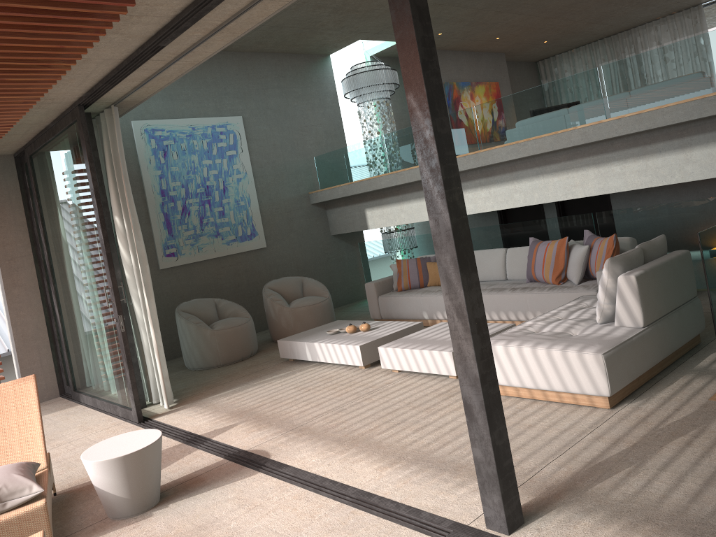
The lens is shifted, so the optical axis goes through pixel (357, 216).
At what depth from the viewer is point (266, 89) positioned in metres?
9.88

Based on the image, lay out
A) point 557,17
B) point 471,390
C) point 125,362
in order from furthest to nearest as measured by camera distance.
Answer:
point 557,17
point 125,362
point 471,390

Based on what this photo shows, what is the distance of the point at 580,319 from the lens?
4.67 meters

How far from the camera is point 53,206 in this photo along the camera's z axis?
658 cm

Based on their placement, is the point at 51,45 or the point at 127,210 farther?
the point at 127,210

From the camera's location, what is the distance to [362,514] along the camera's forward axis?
3.17 m

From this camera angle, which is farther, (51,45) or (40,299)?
(40,299)

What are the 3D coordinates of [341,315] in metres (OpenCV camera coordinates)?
(-0.25, 1.51, 9.40)

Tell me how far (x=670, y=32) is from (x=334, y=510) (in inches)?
498

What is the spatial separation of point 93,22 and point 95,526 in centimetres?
288

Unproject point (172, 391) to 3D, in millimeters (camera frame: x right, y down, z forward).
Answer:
(-1841, 1738, 6127)

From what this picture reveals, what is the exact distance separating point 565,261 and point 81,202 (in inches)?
189

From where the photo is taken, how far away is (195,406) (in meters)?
5.77

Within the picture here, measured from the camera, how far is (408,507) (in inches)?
122

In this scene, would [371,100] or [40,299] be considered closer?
[40,299]

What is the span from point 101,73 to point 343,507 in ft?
12.0

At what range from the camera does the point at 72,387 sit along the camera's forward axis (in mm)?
6985

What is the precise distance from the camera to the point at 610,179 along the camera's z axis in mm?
6645

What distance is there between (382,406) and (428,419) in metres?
0.55

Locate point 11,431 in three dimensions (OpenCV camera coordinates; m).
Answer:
(-2.28, 1.41, 4.06)

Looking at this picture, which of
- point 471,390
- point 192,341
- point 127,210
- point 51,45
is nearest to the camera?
point 471,390

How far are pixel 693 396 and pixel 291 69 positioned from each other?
8.00m

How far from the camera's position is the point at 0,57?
11.6 ft
